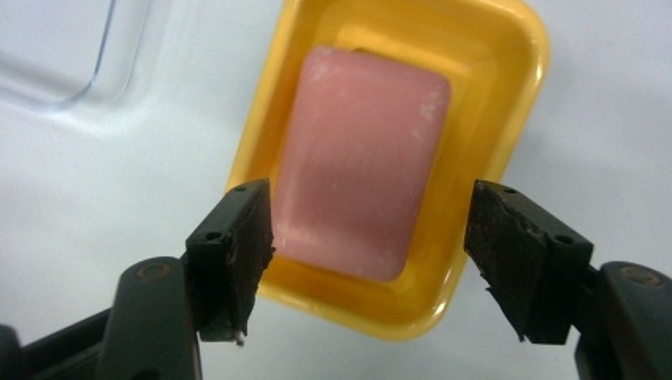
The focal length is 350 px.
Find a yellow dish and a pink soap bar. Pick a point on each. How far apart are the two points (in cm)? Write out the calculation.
Yellow dish: pixel (507, 119), depth ≈ 11.7 cm
Pink soap bar: pixel (360, 159), depth ≈ 11.6 cm
Gap in the image plane ≈ 5.3 cm
Depth gap = 11.7 - 11.6 = 0.1 cm
Straight-line distance = √(gap in the image plane² + depth gap²) = √(5.3² + 0.1²) = 5.3 cm
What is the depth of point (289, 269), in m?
0.140
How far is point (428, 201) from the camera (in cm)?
14.5
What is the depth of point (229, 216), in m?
0.078
